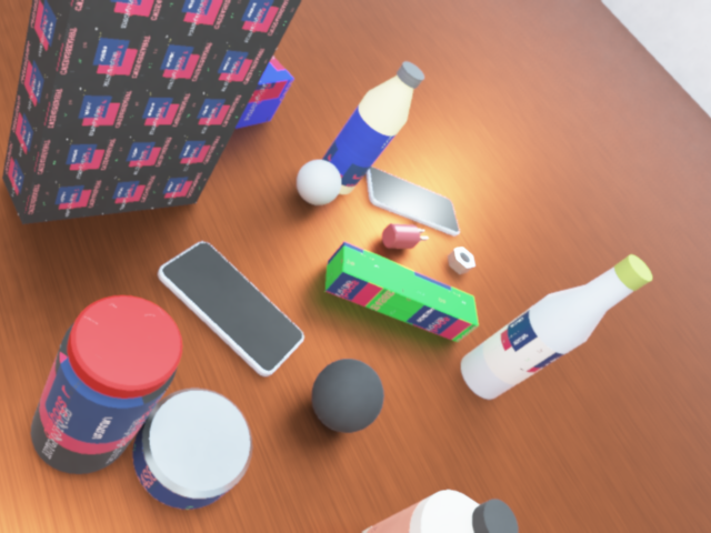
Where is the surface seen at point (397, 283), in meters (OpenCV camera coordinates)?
(0.047, 0.019, 0.646)

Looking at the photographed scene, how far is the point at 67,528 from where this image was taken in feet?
1.245

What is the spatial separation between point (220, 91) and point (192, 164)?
0.092m

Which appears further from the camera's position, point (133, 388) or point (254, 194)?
point (254, 194)

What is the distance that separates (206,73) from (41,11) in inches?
4.74

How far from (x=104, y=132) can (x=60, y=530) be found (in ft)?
0.958

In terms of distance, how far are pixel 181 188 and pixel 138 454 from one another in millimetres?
269

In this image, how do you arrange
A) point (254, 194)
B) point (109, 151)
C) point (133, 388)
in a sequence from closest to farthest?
point (133, 388), point (109, 151), point (254, 194)

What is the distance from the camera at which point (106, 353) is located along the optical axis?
12.50 inches

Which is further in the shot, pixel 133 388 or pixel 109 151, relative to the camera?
pixel 109 151

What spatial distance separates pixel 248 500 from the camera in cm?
45.5

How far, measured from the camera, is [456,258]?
2.575 ft

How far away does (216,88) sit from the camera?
0.480 m

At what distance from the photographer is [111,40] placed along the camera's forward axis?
1.266 feet

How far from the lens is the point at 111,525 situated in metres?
0.394

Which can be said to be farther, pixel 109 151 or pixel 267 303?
pixel 267 303

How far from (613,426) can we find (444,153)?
1.644 feet

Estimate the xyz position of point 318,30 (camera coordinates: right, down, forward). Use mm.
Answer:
(-66, -416, 1005)

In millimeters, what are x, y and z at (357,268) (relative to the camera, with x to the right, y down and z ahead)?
(2, 2, 625)

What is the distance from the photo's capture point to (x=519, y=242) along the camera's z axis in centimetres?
93.9

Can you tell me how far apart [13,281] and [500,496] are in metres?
0.504

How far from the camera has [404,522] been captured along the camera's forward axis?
1.399ft

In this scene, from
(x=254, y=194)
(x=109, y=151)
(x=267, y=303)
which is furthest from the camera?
(x=254, y=194)
